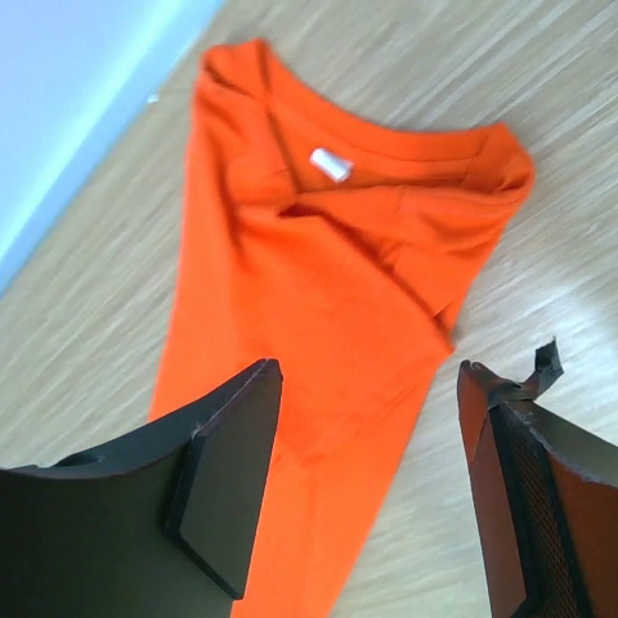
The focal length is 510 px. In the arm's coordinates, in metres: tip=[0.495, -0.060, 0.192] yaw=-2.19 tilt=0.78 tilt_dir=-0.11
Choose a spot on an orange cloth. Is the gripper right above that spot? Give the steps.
Orange cloth: pixel (316, 273)
Where the gripper would land: (498, 284)
Error right in the picture ≈ -0.120 m
Error up in the picture ≈ -0.001 m
Picture right, in the arm's axes = (cos(yaw), sin(yaw)) = (cos(-2.19), sin(-2.19)) = (-0.580, -0.814)
Picture up, in the arm's axes = (-sin(yaw), cos(yaw)) = (0.814, -0.580)
Move = error right × picture right + error up × picture up = -0.120 × (-0.580, -0.814) + (-0.001) × (0.814, -0.580) = (0.069, 0.098) m
Target = tip + move = (0.495, -0.060) + (0.069, 0.098) = (0.564, 0.038) m
Length of the move = √(0.069² + 0.098²) = 0.120 m
Lined up (within 0.02 m)? 0.120 ≥ 0.02, so no
